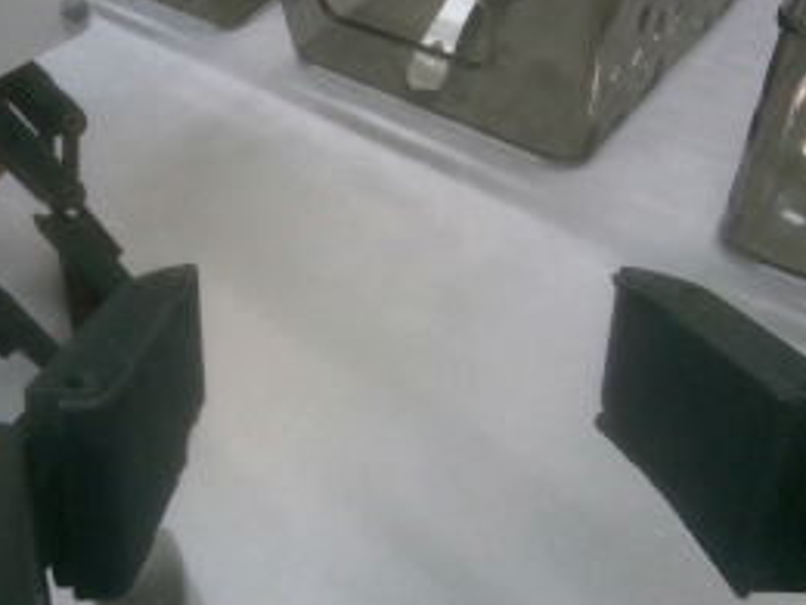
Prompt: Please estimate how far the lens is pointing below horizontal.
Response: 53°

